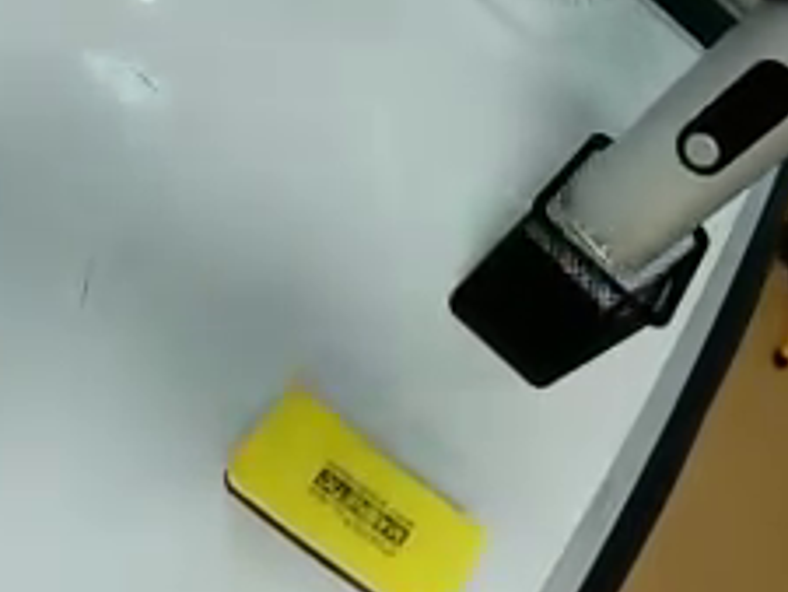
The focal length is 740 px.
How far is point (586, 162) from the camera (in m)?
0.313
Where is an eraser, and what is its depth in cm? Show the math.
Location: (351, 509)
Edges: (250, 429), (463, 589)
Span in pixels = √((463 − 250)² + (589 − 429)²) = 266 px
Physical span ≈ 11.2 cm
Depth = focal length × physical span ÷ span in pixels = 740 × 11.2 ÷ 266 = 31.2 cm
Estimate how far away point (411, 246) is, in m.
0.392
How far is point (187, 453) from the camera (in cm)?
29.9
